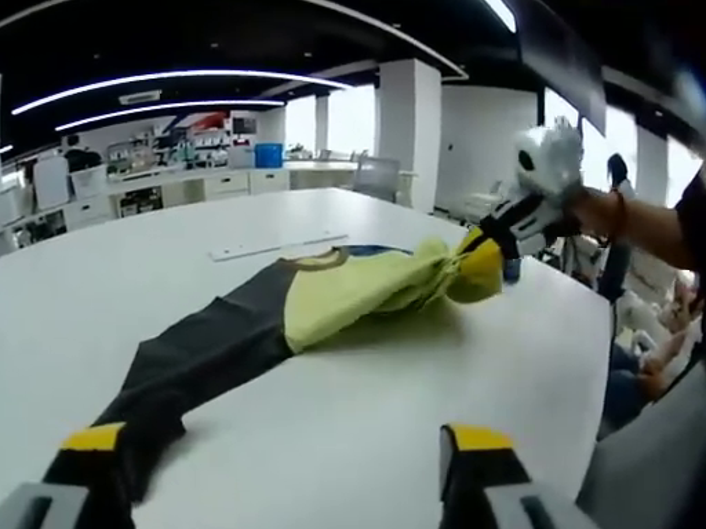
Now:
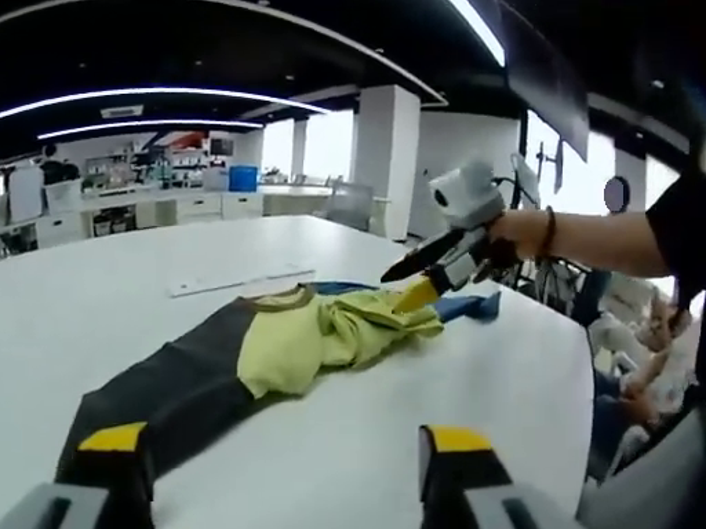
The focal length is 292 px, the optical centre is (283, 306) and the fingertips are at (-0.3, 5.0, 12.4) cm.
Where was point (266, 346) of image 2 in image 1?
[308, 299]
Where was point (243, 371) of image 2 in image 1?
[288, 321]
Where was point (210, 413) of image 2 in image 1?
[253, 362]
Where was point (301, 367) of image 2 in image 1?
[342, 314]
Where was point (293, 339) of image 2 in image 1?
[332, 294]
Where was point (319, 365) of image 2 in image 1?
[358, 314]
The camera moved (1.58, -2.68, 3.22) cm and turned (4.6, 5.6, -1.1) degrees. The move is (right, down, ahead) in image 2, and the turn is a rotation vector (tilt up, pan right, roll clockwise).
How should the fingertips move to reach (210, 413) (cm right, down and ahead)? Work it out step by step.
Same point in image 1: (253, 362)
Lens distortion: too large to triangulate
Estimated depth ≈ 23.1 cm
Right of the camera ≈ -6.2 cm
Down from the camera ≈ 9.1 cm
Offset = (right, down, depth) − fingertips = (-6.2, 9.1, 23.1) − (-0.3, 5.0, 12.4) = (-5.9, 4.1, 10.7) cm
Would closing now pinch that exact spot? no
